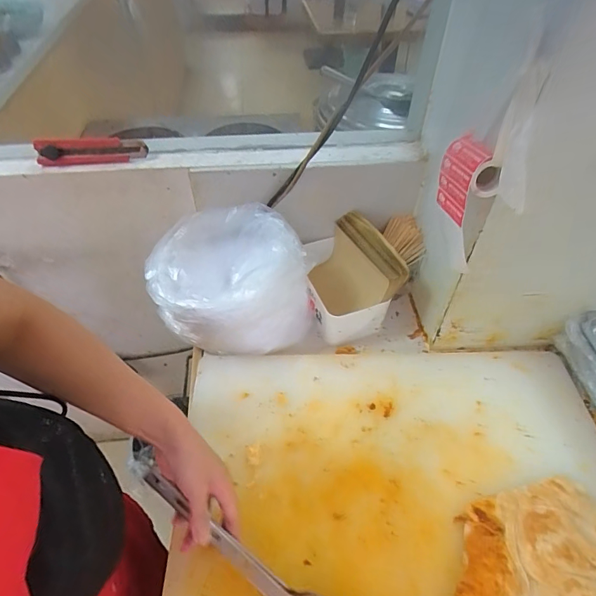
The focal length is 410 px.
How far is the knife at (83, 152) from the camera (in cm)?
65.3
